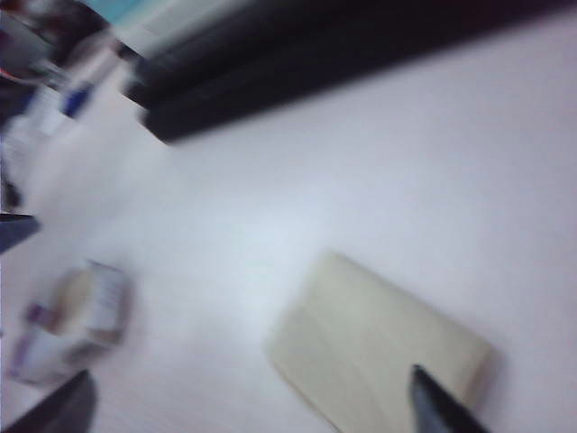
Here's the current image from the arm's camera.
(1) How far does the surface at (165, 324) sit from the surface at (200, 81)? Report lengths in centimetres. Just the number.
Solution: 14.7
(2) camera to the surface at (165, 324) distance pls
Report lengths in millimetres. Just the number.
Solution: 224
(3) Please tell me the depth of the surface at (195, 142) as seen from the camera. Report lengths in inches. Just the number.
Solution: 11.6
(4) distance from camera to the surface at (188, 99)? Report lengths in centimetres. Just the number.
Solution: 26.6
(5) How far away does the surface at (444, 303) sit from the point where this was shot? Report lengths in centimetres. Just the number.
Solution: 13.8
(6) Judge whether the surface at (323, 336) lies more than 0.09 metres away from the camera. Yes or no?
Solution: yes
